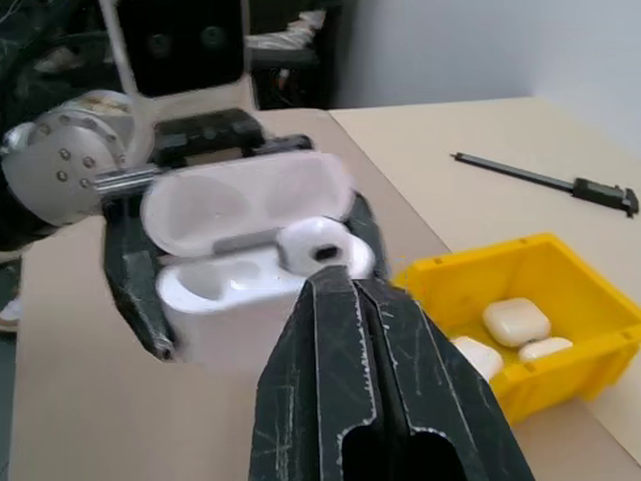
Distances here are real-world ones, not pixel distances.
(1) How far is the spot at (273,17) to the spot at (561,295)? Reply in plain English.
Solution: The spot at (273,17) and the spot at (561,295) are 336 millimetres apart.
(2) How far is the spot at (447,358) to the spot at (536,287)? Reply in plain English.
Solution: The spot at (447,358) and the spot at (536,287) are 397 millimetres apart.
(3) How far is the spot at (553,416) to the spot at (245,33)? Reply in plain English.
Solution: The spot at (553,416) and the spot at (245,33) are 337 millimetres apart.
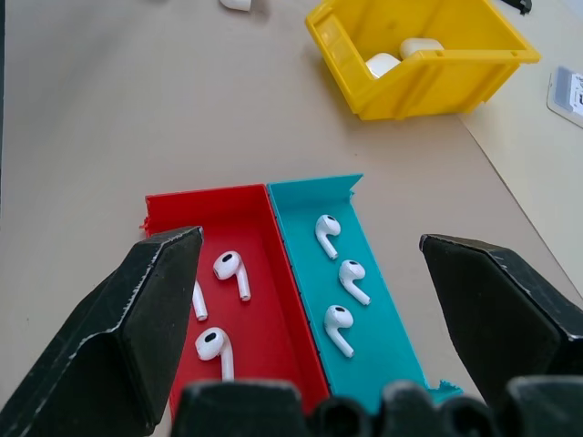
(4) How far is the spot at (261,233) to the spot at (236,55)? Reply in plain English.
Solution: The spot at (261,233) and the spot at (236,55) are 183 millimetres apart.
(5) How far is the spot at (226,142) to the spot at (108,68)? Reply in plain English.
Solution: The spot at (226,142) and the spot at (108,68) are 110 millimetres apart.
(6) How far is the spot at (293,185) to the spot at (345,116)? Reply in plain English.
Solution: The spot at (293,185) and the spot at (345,116) are 120 millimetres apart.
